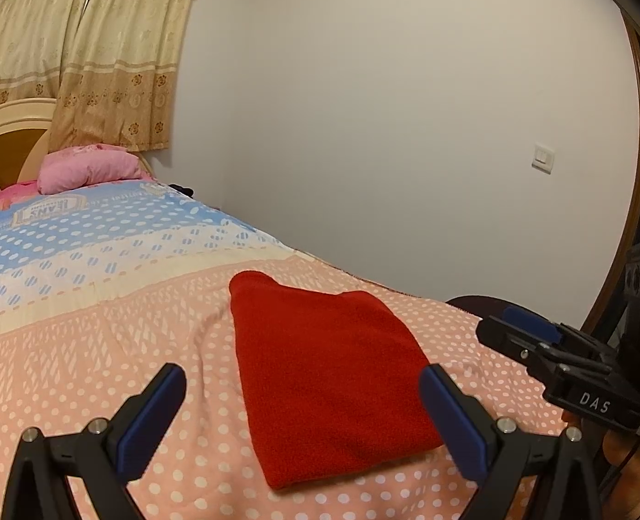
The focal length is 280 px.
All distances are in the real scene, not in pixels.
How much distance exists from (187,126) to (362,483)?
2165 millimetres

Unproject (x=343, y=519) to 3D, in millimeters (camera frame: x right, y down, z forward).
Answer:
(23, 200, 149)

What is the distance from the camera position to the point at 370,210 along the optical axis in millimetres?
1405

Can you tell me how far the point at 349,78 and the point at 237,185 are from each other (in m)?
1.173

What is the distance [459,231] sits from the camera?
1.143 metres

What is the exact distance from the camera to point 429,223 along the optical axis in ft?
4.027

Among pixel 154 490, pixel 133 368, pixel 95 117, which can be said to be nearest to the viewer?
pixel 154 490

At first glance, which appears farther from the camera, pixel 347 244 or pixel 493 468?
pixel 347 244

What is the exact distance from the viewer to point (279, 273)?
54.2 centimetres

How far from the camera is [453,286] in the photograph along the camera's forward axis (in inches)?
47.89

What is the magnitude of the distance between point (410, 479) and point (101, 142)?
1.965 m

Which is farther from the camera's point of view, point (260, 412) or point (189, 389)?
point (189, 389)

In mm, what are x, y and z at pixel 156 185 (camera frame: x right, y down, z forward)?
(-729, -354, 1087)

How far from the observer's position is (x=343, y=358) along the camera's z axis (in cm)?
26.0

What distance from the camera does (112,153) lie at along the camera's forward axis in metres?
1.050

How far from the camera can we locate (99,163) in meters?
0.961

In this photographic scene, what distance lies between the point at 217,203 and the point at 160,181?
1.835 feet

